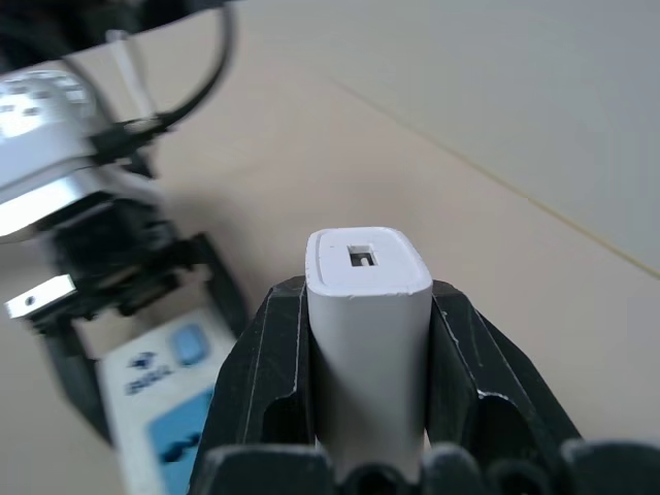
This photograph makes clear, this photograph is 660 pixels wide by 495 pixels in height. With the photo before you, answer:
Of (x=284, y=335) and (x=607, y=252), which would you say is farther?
(x=607, y=252)

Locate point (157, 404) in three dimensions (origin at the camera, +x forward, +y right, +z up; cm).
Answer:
(16.6, -6.9, -6.5)

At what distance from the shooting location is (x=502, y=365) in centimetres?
6.3

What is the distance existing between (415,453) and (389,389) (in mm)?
16

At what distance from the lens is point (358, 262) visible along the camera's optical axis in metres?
0.081

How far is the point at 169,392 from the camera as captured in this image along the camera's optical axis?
169mm

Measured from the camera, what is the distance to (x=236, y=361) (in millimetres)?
63

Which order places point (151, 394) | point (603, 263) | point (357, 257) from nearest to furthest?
1. point (357, 257)
2. point (151, 394)
3. point (603, 263)

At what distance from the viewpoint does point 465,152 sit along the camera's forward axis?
333 mm

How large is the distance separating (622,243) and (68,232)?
1.013 ft

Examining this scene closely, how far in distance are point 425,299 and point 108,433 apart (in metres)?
0.166

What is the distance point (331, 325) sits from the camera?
6.8cm

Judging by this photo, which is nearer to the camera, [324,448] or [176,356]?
[324,448]

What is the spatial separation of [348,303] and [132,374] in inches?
5.81

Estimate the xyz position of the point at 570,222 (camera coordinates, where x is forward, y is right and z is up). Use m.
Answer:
(0.270, 0.165, 0.017)

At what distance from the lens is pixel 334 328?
0.068m

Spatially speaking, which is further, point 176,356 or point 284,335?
point 176,356

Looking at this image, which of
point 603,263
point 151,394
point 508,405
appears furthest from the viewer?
point 603,263

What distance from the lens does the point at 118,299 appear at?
199 millimetres

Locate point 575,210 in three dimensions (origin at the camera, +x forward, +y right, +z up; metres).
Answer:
(0.277, 0.173, 0.025)

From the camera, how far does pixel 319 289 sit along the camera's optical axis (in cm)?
6.9

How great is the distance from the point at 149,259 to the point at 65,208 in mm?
46

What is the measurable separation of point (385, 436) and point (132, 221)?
0.154 metres
